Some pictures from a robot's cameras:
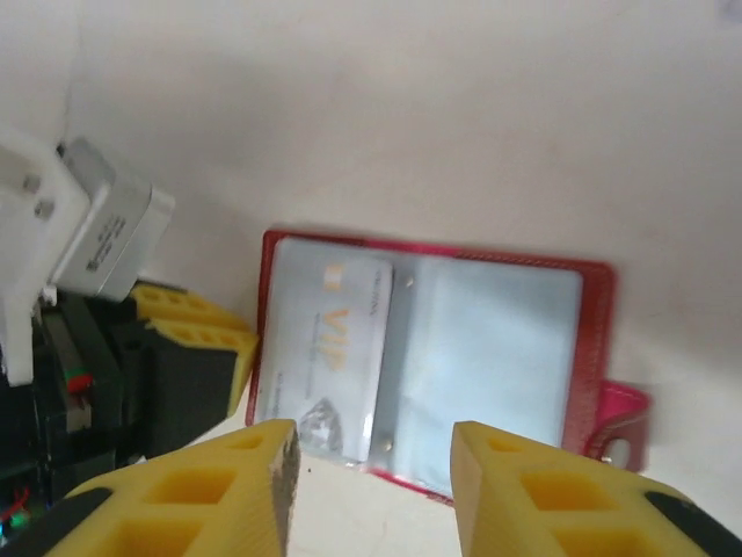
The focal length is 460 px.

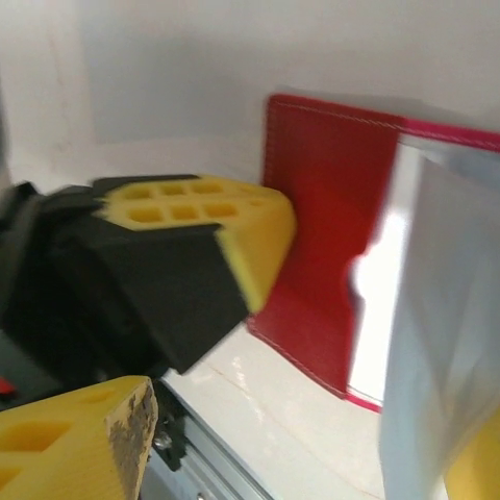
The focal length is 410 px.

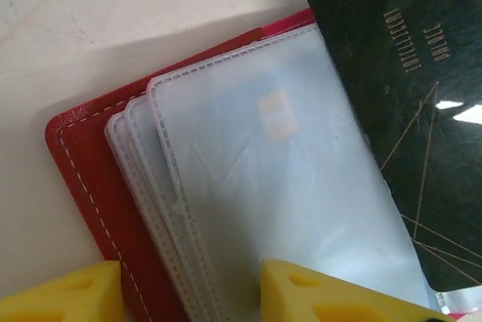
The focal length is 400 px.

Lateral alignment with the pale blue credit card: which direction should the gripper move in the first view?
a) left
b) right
a
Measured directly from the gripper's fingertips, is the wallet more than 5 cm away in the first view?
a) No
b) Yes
b
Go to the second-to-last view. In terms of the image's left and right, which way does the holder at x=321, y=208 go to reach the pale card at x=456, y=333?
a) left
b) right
b
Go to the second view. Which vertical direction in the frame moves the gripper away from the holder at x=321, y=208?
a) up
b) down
b
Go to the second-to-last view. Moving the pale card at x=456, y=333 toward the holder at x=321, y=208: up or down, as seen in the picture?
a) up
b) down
a
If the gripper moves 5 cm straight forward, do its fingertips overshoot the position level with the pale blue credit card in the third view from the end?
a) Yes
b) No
b
